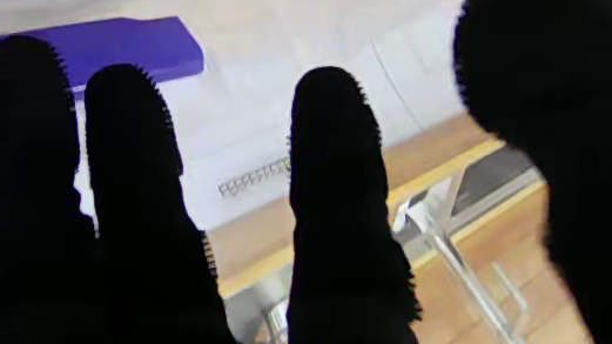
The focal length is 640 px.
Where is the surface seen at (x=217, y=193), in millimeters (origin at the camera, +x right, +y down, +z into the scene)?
(-63, 14, 458)

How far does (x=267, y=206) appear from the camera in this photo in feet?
1.567

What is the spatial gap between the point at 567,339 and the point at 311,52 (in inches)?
12.06

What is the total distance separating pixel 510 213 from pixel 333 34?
8.93 inches

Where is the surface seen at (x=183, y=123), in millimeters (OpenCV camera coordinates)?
(-88, -34, 454)

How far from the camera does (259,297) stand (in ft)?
1.466

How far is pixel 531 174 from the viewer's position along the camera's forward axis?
68.5 cm

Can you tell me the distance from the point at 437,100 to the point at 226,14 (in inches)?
13.09

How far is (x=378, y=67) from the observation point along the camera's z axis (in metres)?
0.612

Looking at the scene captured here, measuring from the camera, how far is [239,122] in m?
0.486

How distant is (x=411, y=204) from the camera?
0.551 metres

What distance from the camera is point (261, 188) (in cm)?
48.2

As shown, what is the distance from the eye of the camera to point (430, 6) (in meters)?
0.649

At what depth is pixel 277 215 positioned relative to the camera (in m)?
0.480

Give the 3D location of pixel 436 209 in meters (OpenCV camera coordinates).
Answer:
(0.102, 0.028, 0.566)
